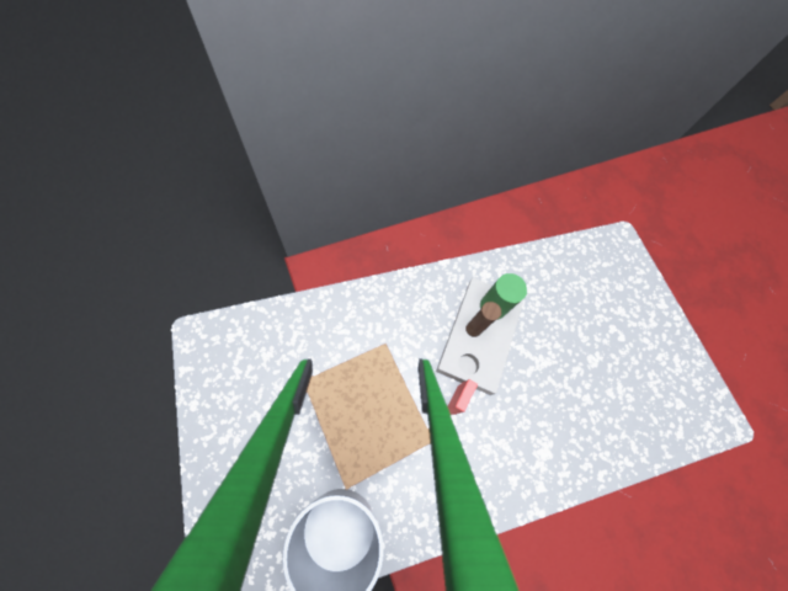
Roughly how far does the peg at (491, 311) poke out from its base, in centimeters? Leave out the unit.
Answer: 6
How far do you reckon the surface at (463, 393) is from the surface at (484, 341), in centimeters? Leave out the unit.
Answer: 8
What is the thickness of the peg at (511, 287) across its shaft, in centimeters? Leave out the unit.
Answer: 3
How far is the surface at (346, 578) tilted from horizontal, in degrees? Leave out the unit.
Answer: 87
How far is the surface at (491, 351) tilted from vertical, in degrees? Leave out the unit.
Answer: 90
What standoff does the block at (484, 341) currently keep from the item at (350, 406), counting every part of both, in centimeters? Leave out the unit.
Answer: 5
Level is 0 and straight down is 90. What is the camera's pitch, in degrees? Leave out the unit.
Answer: 67
